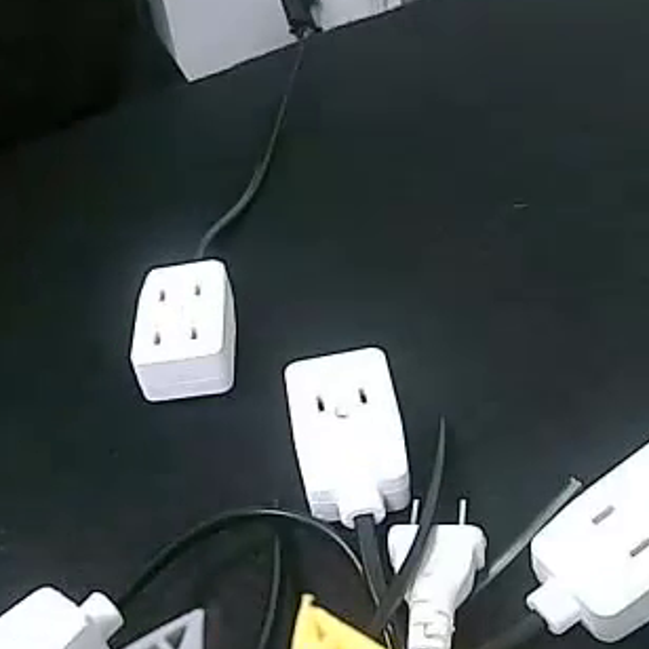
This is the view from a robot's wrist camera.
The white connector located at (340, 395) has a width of 0.029 m.
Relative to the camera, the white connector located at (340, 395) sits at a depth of 0.264 m.
